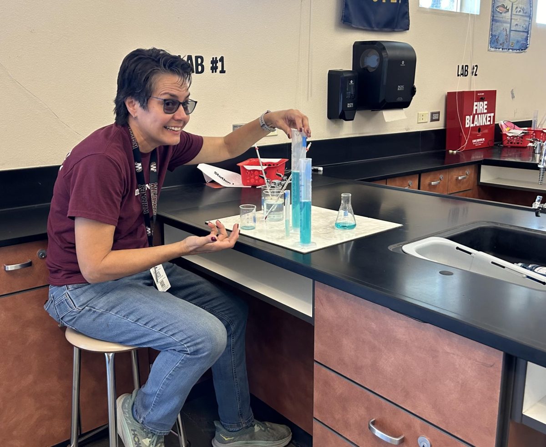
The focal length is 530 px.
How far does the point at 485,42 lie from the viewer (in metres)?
3.99

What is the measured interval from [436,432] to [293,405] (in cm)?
100

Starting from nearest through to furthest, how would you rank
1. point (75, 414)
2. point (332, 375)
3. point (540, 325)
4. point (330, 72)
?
point (540, 325) < point (332, 375) < point (75, 414) < point (330, 72)

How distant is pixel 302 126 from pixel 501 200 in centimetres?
218

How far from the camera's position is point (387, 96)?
314 cm

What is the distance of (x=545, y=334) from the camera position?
0.93 metres

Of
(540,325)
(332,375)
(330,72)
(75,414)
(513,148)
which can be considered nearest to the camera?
(540,325)

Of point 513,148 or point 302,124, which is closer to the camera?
point 302,124

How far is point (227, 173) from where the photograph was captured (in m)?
2.56

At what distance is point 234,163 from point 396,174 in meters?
0.89

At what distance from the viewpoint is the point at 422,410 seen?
1164 mm

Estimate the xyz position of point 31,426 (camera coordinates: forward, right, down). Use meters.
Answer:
(1.87, -0.86, 0.72)

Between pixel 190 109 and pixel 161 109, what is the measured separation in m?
0.14

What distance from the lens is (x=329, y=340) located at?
1.37m

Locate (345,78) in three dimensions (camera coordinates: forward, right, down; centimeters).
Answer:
(301, 41, -83)

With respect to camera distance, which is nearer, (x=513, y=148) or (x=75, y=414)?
(x=75, y=414)

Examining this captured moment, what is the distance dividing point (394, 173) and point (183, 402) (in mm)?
1784

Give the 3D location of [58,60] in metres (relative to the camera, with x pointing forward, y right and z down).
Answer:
(2.13, -0.87, -0.66)

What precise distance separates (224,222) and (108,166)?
47 centimetres

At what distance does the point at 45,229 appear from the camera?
5.97 ft

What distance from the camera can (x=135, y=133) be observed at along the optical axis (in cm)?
165

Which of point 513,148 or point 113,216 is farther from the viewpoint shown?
point 513,148

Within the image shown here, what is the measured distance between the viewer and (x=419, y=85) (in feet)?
11.8
